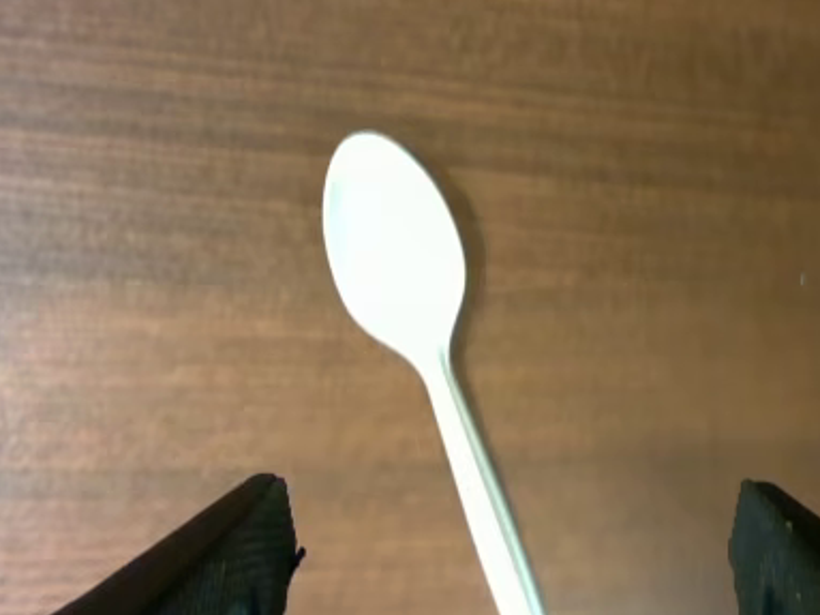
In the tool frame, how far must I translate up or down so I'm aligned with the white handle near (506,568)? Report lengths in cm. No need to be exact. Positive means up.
-9
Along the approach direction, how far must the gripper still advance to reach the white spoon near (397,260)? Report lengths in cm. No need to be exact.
12
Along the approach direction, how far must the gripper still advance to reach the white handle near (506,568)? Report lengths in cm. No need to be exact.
7
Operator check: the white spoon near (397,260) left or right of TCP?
left
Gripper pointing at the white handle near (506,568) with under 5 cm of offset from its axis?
No
